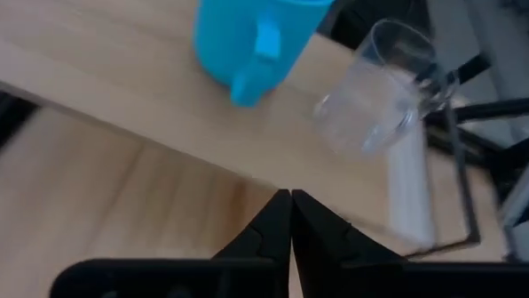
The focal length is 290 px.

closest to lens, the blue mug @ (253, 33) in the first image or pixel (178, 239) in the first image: The blue mug @ (253, 33) in the first image.
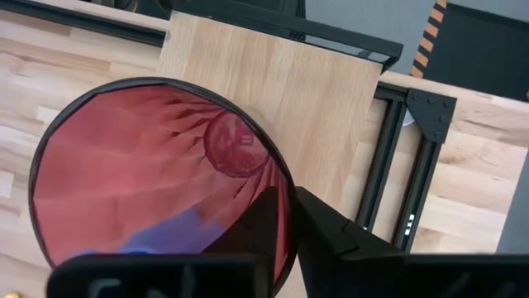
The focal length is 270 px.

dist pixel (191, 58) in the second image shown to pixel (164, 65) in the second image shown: 2.7 cm.
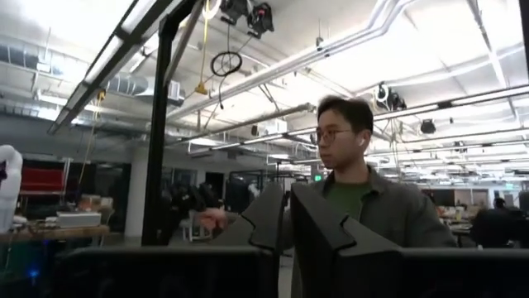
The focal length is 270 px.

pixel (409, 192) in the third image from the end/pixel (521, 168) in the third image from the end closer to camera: Pixel (409, 192) in the third image from the end.
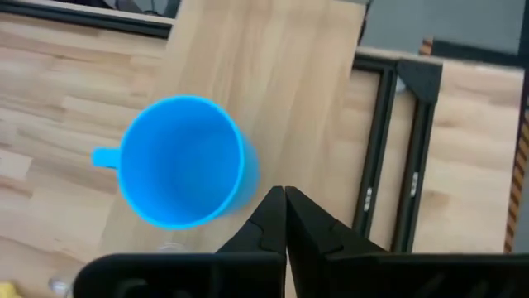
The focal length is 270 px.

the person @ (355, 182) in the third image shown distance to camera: 85.3 cm.
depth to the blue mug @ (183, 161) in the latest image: 24.7 cm.
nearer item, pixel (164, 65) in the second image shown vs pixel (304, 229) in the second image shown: Pixel (304, 229) in the second image shown.
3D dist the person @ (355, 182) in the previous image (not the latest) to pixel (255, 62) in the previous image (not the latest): 305.3 cm.
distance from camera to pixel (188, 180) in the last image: 24.7 cm.
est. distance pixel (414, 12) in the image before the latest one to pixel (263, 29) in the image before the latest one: 153.1 cm.
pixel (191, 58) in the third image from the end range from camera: 24.6 cm.
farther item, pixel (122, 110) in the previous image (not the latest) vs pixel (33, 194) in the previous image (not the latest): Pixel (122, 110) in the previous image (not the latest).
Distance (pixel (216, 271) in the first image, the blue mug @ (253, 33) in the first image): 16.1 cm.
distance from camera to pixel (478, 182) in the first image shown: 52.8 cm.
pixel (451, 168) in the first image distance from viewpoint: 52.0 cm.
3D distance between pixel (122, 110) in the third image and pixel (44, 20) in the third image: 190.3 cm.
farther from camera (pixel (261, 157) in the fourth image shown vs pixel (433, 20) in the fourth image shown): Pixel (433, 20) in the fourth image shown.
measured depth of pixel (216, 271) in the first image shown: 3.5 cm.
